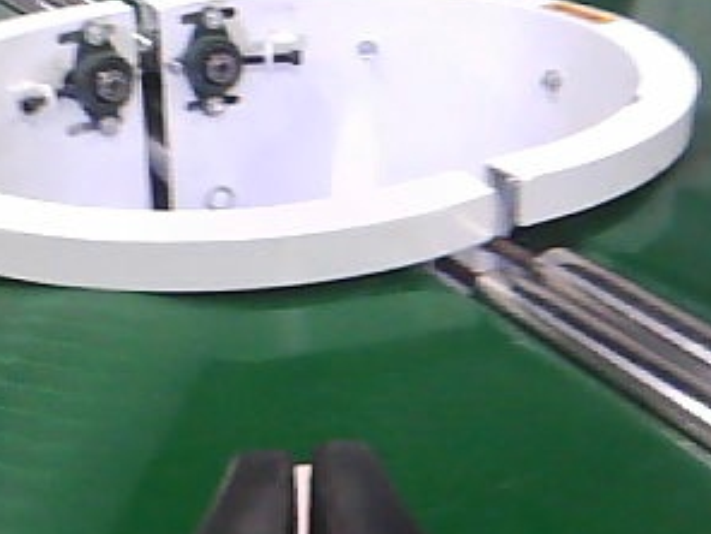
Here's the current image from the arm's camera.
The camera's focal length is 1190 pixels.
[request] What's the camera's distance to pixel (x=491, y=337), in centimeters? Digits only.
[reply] 61.8
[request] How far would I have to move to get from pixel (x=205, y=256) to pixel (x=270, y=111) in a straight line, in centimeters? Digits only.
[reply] 55.8
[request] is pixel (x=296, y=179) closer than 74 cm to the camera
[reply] No.
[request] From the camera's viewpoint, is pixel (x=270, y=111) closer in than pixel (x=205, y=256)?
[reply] No.
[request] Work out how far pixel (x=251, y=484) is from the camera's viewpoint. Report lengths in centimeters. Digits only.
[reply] 10.9
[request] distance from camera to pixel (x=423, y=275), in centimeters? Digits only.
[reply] 68.1
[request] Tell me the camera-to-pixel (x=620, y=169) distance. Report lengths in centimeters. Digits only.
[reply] 75.4
